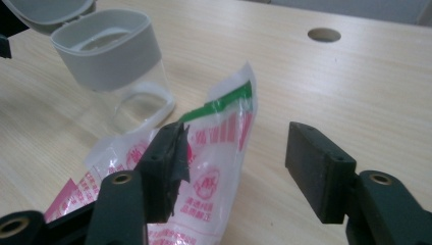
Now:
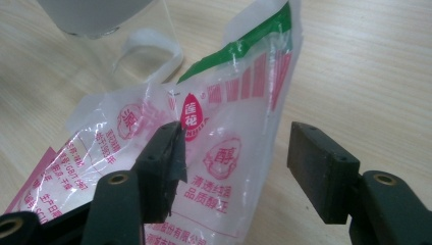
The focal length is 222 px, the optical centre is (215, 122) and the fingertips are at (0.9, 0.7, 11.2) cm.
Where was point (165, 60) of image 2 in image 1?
[160, 106]
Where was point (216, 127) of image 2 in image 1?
[202, 162]
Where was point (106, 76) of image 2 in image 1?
[111, 119]
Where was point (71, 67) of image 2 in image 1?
[76, 110]
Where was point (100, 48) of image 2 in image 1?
[110, 99]
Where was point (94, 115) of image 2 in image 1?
[106, 153]
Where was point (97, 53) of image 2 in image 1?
[107, 103]
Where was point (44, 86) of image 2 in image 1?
[50, 125]
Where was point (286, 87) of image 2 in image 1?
[248, 136]
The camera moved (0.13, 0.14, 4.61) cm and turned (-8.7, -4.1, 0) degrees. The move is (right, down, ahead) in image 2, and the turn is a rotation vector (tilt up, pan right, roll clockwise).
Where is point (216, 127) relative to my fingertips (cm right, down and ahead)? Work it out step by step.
Match in image 1: (202, 162)
Lens distortion: small
With the camera's turn undone = (202, 162) rotated by (8.7, 4.1, 0) degrees = (218, 128)
Shift in x = 218 − 216 = 2 px, too small to triangulate
Depth by eye ≈ 12.0 cm
Right of the camera = (x − centre x) × depth / focal length = (216 − 215) × 12.0 / 222 = 0.1 cm
Down from the camera = (y − centre y) × depth / focal length = (127 − 122) × 12.0 / 222 = 0.3 cm
Offset = (right, down, depth) − fingertips = (0.1, 0.3, 12.0) − (0.9, 0.7, 11.2) = (-0.8, -0.4, 0.8) cm
Between the fingers? maybe
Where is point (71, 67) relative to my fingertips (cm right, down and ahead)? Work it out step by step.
Match in image 1: (76, 110)
Lens distortion: small
With the camera's turn undone = (76, 110) rotated by (8.7, 4.1, 0) degrees = (95, 77)
Shift in x = 95 − 71 = 24 px
Pixels from centre = 95 − 215 = -120 px
Depth = (focal length × move right − pixels from centre × move ahead) / shift = (222 × 0.13 − (-120) × 4.61) / 24 = (28.86 − (-553.2)) / 24 = 582.06 / 24 = 24.3 cm
Right of the camera = (x − centre x) × depth / focal length = (71 − 215) × 24.3 / 222 = -15.8 cm
Down from the camera = (y − centre y) × depth / focal length = (67 − 122) × 24.3 / 222 = -6.0 cm
Offset = (right, down, depth) − fingertips = (-15.8, -6.0, 24.3) − (0.9, 0.7, 11.2) = (-16.7, -6.7, 13.1) cm
Between the fingers? no
